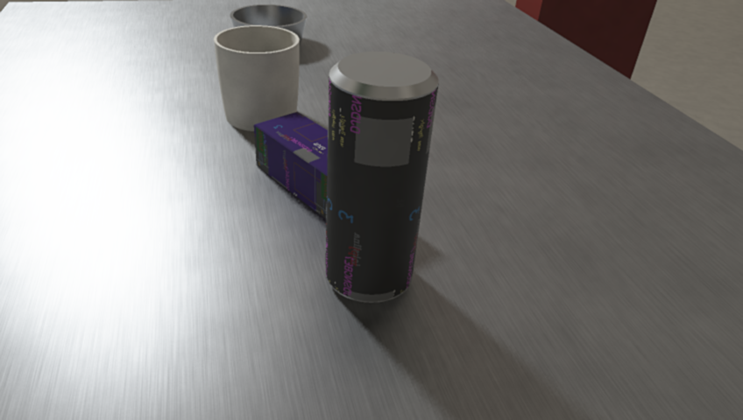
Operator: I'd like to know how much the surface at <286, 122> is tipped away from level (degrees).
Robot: 0°
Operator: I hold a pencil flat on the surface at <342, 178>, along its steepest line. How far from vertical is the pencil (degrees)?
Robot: 0°
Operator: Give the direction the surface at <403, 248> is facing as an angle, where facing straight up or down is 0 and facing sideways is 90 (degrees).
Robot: 90°
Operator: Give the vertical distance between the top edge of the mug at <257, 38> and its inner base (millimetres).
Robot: 66 millimetres
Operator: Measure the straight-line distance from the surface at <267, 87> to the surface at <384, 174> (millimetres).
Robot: 231 millimetres
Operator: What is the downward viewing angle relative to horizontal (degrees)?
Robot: 35°
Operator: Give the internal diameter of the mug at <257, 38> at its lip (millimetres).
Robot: 66 millimetres
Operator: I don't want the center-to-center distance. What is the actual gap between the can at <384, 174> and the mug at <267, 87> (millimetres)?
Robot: 173 millimetres
